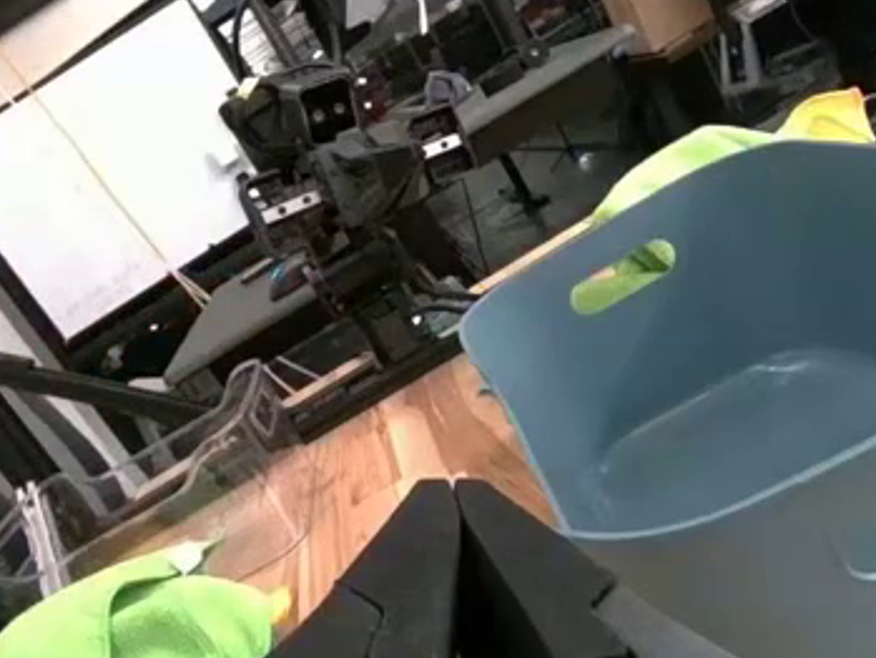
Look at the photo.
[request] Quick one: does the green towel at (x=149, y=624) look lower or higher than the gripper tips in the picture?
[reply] Lower.
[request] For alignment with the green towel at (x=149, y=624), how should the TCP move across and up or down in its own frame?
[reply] Left by 137 mm, then down by 220 mm.
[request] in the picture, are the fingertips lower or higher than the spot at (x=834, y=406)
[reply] Lower.
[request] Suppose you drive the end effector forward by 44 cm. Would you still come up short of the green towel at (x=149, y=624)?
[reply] No.
